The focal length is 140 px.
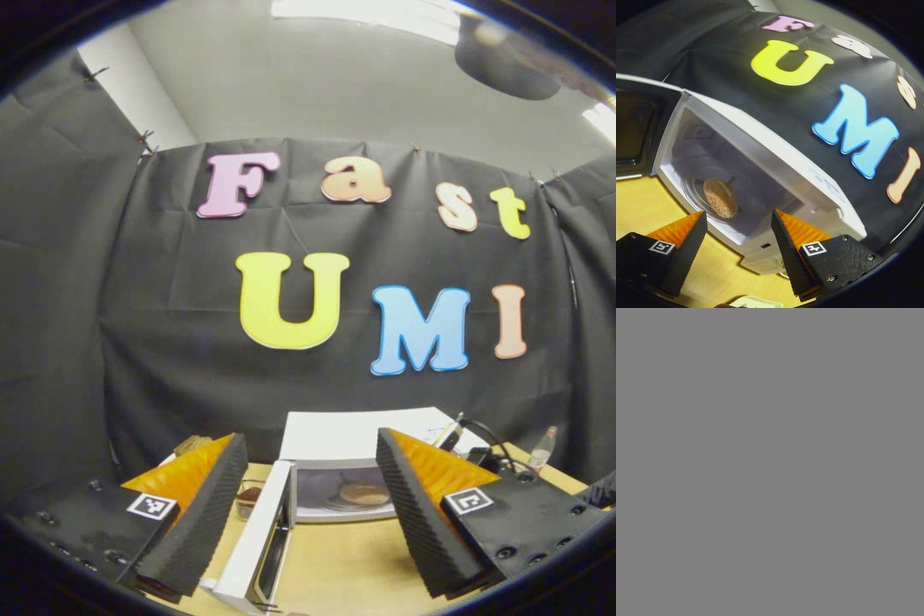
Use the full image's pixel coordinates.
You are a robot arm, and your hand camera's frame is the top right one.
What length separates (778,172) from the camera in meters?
0.171

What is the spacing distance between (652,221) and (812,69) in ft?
2.339

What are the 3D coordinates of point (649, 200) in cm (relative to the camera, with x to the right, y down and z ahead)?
(-25.4, 11.7, 19.3)

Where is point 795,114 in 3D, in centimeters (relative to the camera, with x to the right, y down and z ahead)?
(9.5, -16.0, 47.3)

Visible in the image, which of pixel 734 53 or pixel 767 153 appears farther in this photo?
pixel 734 53

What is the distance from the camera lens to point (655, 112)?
17.2 cm

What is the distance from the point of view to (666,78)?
16.29 inches

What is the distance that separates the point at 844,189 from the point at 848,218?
0.375 m

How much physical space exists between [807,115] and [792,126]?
0.075 m

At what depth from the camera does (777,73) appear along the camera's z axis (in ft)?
1.450

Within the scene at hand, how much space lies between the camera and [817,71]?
1.402 feet

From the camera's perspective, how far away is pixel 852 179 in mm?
454

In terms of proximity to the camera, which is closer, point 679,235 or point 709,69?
point 679,235

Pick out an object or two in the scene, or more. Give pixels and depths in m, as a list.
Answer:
- microwave (774,158): 0.171 m

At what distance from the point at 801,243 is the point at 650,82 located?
11.38 inches

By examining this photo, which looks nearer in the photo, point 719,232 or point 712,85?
point 719,232

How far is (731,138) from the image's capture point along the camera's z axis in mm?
187

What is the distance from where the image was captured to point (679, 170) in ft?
0.927
